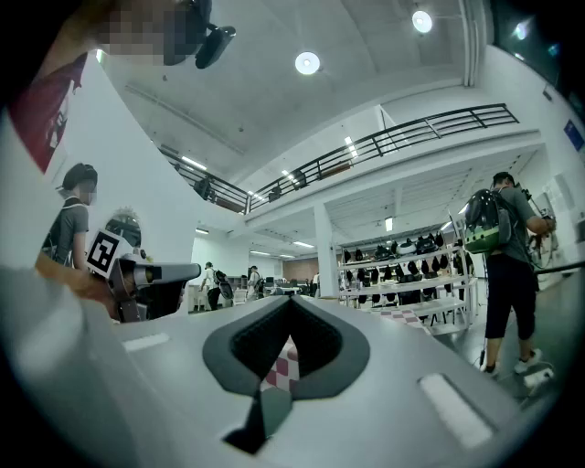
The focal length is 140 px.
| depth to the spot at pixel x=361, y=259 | 2.5 m |
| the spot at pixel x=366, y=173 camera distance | 2.1 m |
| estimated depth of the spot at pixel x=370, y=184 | 2.1 m |
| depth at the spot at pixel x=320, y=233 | 2.4 m |
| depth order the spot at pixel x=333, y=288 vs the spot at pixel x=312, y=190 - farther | The spot at pixel x=312, y=190 |
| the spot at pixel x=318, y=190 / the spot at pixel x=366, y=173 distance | 0.9 m |
